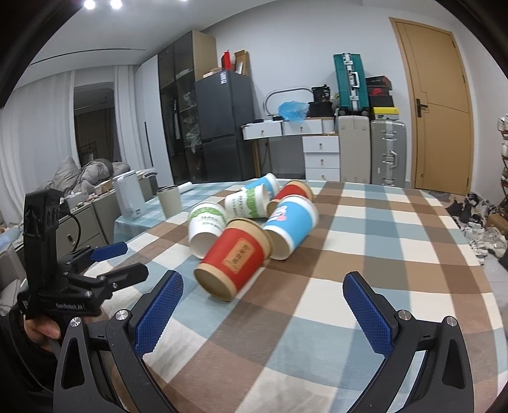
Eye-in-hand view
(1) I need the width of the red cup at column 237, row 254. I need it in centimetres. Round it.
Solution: 6 centimetres.
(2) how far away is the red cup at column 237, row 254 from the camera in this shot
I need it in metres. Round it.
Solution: 0.21 metres.
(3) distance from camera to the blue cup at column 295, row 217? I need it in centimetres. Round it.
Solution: 28 centimetres.
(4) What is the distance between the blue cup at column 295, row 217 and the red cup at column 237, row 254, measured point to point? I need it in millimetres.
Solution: 109 millimetres.
